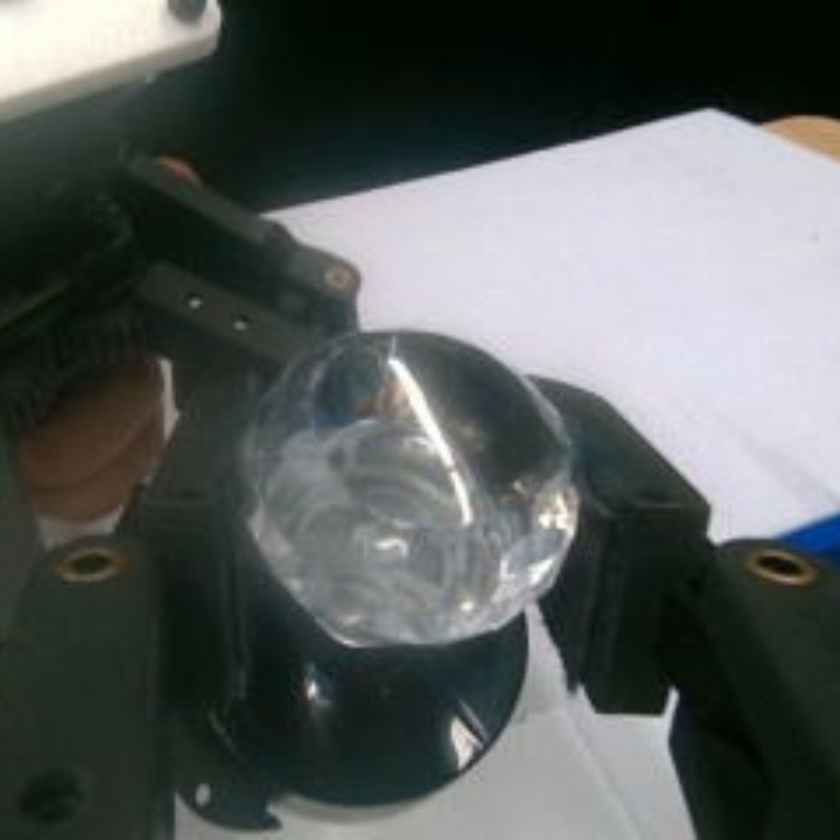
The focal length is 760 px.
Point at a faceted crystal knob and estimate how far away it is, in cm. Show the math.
Location: (407, 446)
Edges: (251, 495), (569, 479)
Size in the image = √((569 − 251)² + (495 − 479)²) = 318 px
Physical size ≈ 3.4 cm
Depth = focal length × physical size / size in the image = 760 × 3.4 / 318 = 8.1 cm
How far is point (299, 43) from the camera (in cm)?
94.4
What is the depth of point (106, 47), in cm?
9.8
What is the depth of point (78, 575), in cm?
7.0
